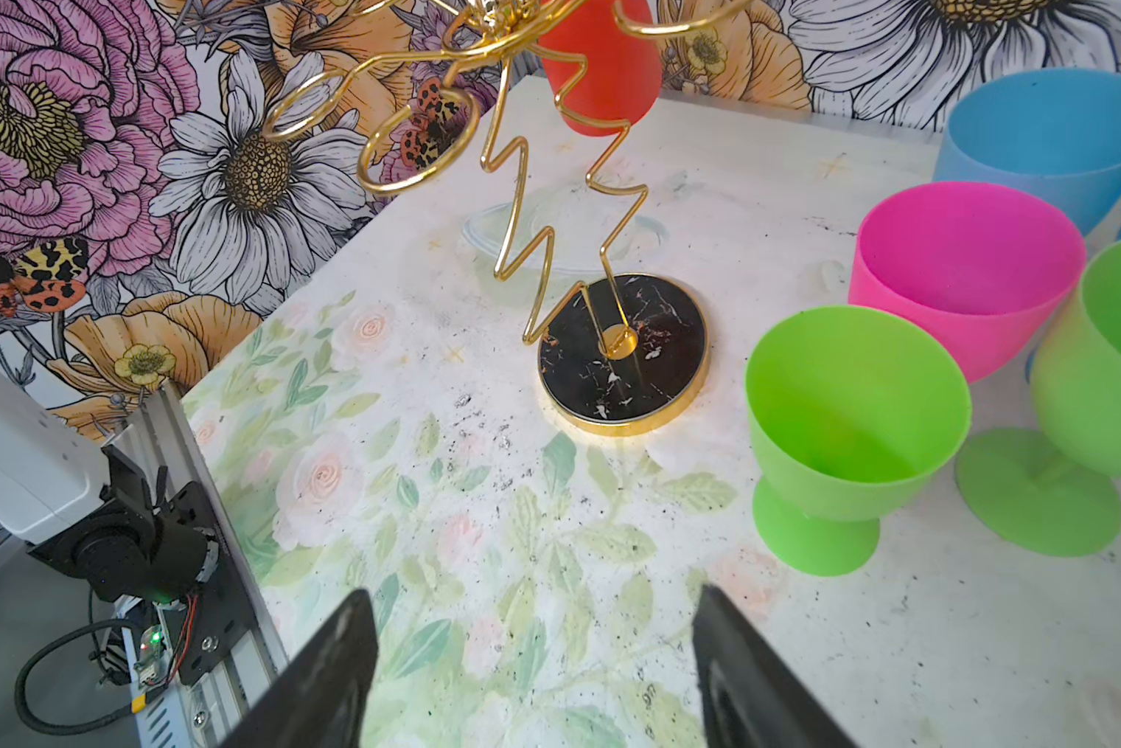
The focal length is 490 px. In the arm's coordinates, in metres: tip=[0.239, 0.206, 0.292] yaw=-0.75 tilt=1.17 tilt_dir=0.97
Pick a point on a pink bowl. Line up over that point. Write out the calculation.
Pink bowl: pixel (971, 254)
Going straight down, the gripper lands at: (684, 711)
Offset right in the image: about 0.202 m
Offset up in the image: about 0.176 m
Image right, in the arm's axes = (cos(yaw), sin(yaw)) = (cos(-0.75), sin(-0.75)) = (0.732, -0.682)
Image up, in the arm's axes = (-sin(yaw), cos(yaw)) = (0.682, 0.732)
Move = offset right * image right + offset up * image up = 0.202 * (0.732, -0.682) + 0.176 * (0.682, 0.732) = (0.268, -0.009) m
Goal = tip + move = (0.239, 0.206) + (0.268, -0.009) = (0.507, 0.197) m
Length of the move = sqrt(0.268^2 + (-0.009)^2) = 0.268 m
Already lined up (within 0.02 m)? 0.268 >= 0.02, so no
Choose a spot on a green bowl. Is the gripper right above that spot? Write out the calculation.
Green bowl: pixel (853, 386)
Going straight down, the gripper lands at: (684, 711)
Offset right in the image: about 0.125 m
Offset up in the image: about 0.120 m
Image right, in the arm's axes = (cos(yaw), sin(yaw)) = (cos(-0.75), sin(-0.75)) = (0.732, -0.682)
Image up, in the arm's axes = (-sin(yaw), cos(yaw)) = (0.682, 0.732)
Move = offset right * image right + offset up * image up = 0.125 * (0.732, -0.682) + 0.120 * (0.682, 0.732) = (0.173, 0.003) m
Goal = tip + move = (0.239, 0.206) + (0.173, 0.003) = (0.412, 0.209) m
Length of the move = sqrt(0.173^2 + 0.003^2) = 0.173 m
Lined up (within 0.02 m)? 0.173 >= 0.02, so no
